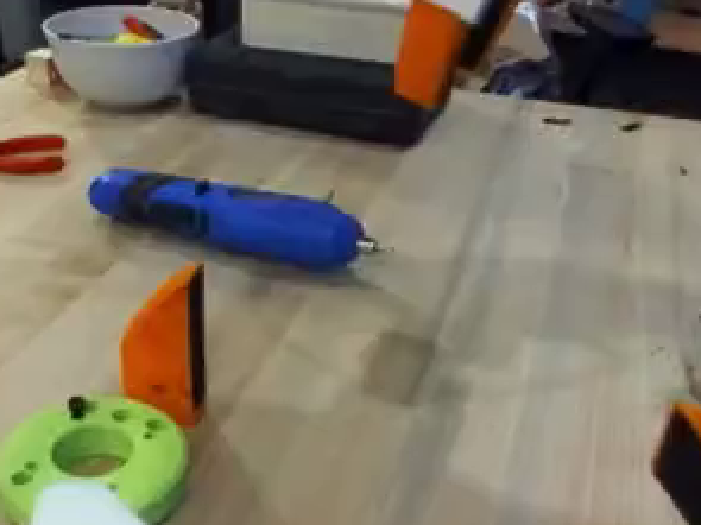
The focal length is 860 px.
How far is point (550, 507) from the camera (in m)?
0.41
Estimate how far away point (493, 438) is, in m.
0.45
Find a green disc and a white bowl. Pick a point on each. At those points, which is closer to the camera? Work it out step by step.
Green disc: pixel (105, 438), depth ≈ 41.9 cm
White bowl: pixel (120, 74), depth ≈ 80.3 cm
Compare the depths: 41.9 < 80.3
Answer: green disc
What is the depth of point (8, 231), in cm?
63.2
